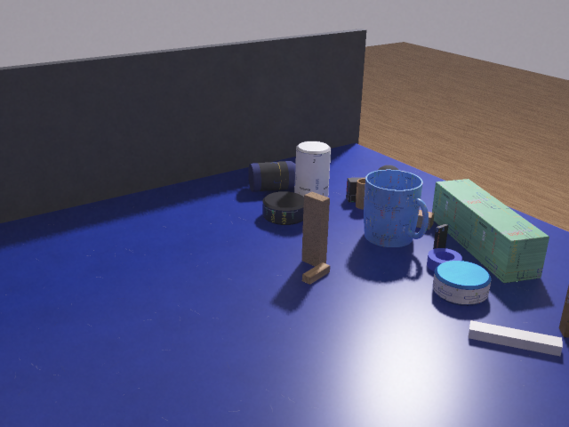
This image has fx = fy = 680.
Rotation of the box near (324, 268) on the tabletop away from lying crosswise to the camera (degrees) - 50 degrees
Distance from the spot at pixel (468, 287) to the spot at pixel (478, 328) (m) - 0.082 m
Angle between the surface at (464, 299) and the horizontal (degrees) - 89 degrees
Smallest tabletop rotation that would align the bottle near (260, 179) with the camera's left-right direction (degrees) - 14 degrees
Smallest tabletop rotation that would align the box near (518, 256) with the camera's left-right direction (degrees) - 74 degrees
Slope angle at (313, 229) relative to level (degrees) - 90 degrees
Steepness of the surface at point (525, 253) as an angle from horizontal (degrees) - 90 degrees
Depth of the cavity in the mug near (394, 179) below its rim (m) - 0.105 m
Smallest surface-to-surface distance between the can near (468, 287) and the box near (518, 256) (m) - 0.040 m
